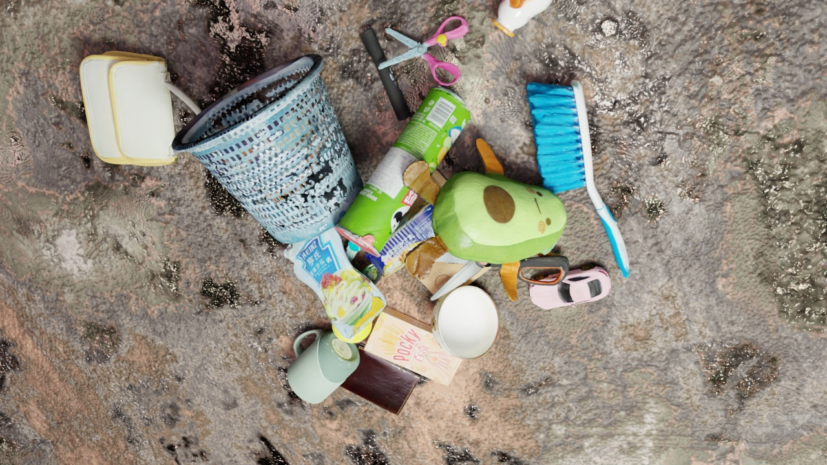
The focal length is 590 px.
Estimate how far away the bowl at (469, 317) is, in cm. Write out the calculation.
Edge pixels: (465, 285), (465, 359)
Real size ≈ 11.5 cm
Apparent size = 359 − 285 = 74 px
Depth = focal length × real size / apparent size = 590 × 11.5 / 74 = 91.7 cm
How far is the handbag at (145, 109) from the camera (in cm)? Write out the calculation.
Edge pixels: (84, 109), (200, 109)
Real size ≈ 17.4 cm
Apparent size = 200 − 84 = 116 px
Depth = focal length × real size / apparent size = 590 × 17.4 / 116 = 88.5 cm
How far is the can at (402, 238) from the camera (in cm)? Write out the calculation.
Edge pixels: (362, 271), (433, 207)
Real size ≈ 14.3 cm
Apparent size = √((433 − 362)² + (271 − 207)²) = 96 px
Depth = focal length × real size / apparent size = 590 × 14.3 / 96 = 87.9 cm
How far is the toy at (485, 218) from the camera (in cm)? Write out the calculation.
Edge pixels: (406, 257), (567, 258)
Real size ≈ 21.2 cm
Apparent size = √((567 − 406)² + (258 − 257)²) = 161 px
Depth = focal length × real size / apparent size = 590 × 21.2 / 161 = 77.7 cm
